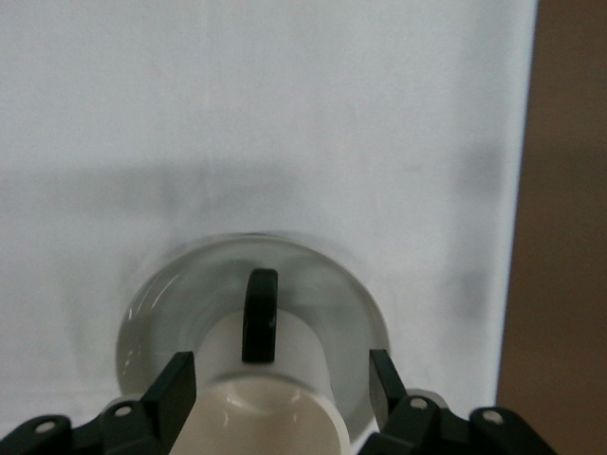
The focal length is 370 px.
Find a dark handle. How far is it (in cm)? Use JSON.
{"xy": [260, 313], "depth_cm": 18.6}
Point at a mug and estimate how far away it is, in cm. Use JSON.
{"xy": [276, 403], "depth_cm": 20.7}
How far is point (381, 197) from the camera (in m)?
0.236
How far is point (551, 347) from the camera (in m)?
0.262
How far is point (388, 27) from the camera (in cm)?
21.5
